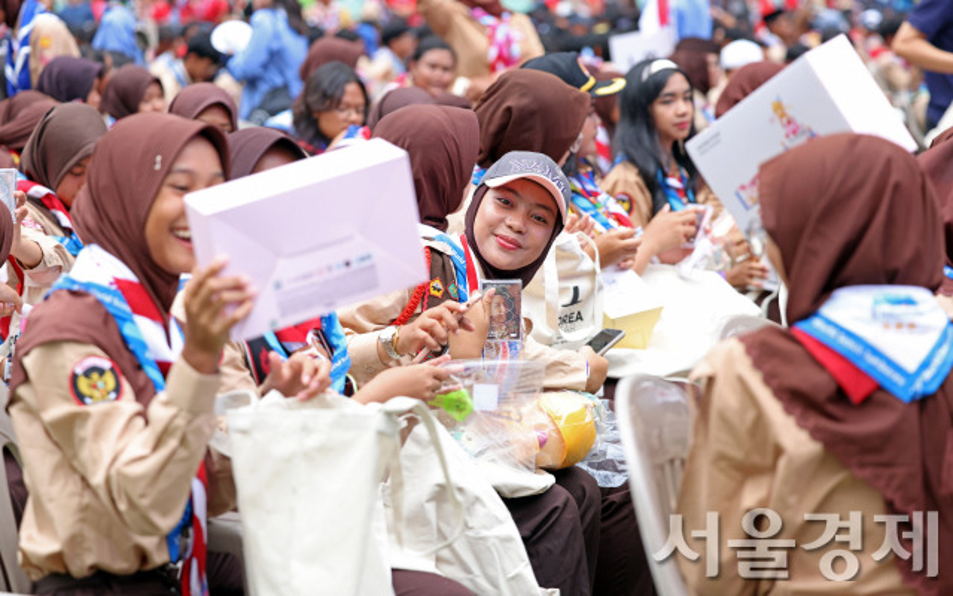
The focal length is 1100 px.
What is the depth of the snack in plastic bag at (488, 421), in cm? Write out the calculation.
Edges: (492, 359), (493, 462)
True size ~ 26.5 cm
Apparent size = sqrt((493 - 492)**2 + (462 - 359)**2) = 103 px
Distance = focal length * true size / apparent size = 1100 * 26.5 / 103 = 283.0 cm
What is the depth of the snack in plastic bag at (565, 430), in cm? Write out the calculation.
Edges: (567, 390), (567, 467)
True size ~ 21.9 cm
Apparent size = 467 - 390 = 77 px
Distance = focal length * true size / apparent size = 1100 * 21.9 / 77 = 312.9 cm
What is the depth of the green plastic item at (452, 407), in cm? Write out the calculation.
Edges: (437, 394), (469, 415)
True size ~ 9.3 cm
Apparent size = sqrt((469 - 437)**2 + (415 - 394)**2) = 38 px
Distance = focal length * true size / apparent size = 1100 * 9.3 / 38 = 269.2 cm
